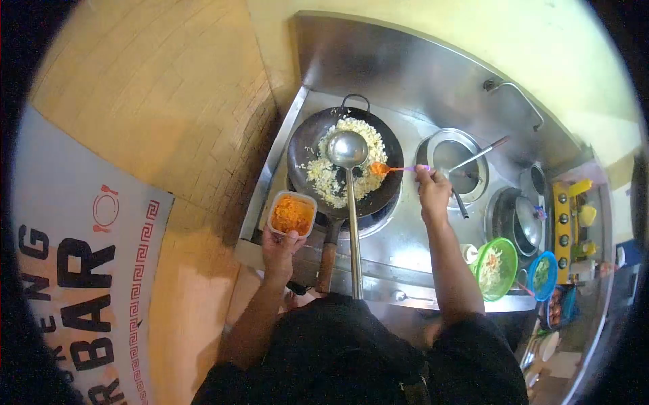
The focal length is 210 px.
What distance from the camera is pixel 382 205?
1.992 feet

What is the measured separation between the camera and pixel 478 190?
64.7cm

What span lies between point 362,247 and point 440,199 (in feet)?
1.216

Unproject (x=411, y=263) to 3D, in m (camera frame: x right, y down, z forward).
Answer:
(0.276, 0.215, 0.645)

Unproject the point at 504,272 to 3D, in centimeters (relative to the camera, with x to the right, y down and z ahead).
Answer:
(66.7, 27.6, 55.0)

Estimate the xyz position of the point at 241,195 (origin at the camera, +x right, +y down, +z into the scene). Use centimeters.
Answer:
(-46.4, -2.5, 102.9)

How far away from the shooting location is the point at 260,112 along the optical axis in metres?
0.932

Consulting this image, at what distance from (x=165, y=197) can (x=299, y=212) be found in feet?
1.477

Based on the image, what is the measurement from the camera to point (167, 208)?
521 millimetres

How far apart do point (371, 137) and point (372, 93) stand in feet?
0.951

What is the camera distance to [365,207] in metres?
0.616

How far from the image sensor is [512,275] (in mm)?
516

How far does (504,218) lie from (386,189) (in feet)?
1.796

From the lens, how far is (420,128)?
2.522ft

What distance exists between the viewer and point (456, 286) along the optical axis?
1.065ft

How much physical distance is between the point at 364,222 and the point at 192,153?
606 millimetres

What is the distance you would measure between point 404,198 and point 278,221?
0.444 meters

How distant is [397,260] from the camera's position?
655mm
